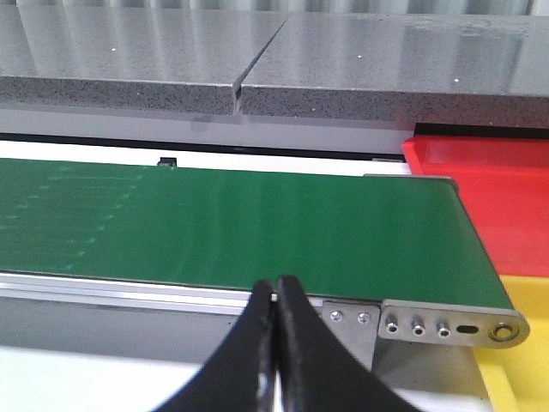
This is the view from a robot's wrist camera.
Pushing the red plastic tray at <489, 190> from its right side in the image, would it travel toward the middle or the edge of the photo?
the middle
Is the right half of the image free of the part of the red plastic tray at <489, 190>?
no
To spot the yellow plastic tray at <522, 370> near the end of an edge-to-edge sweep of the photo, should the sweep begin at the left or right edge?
left
